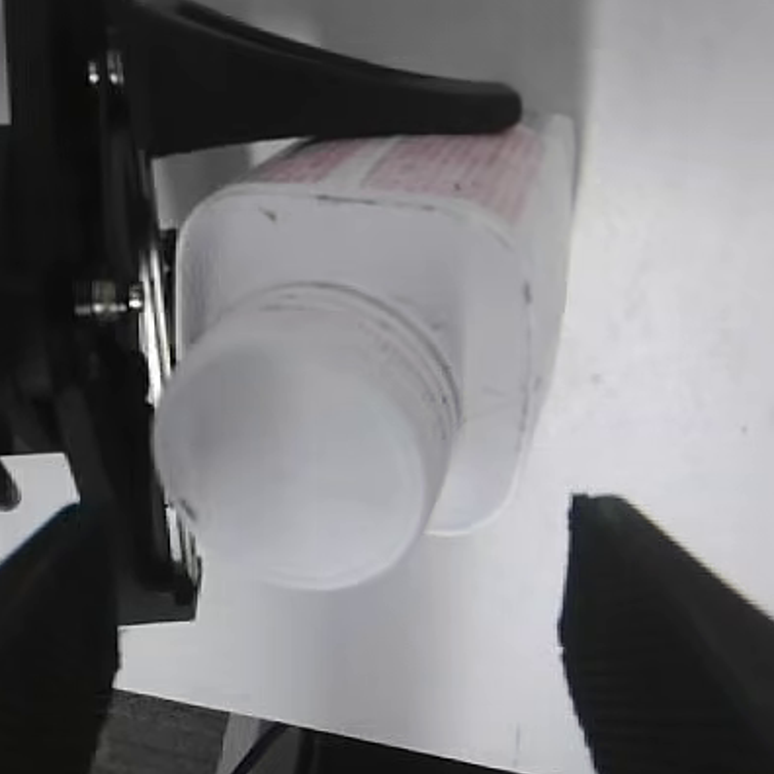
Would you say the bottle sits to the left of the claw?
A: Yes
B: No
B
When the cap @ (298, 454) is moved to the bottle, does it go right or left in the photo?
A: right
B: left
A
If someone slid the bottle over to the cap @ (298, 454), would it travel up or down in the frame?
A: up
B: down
B
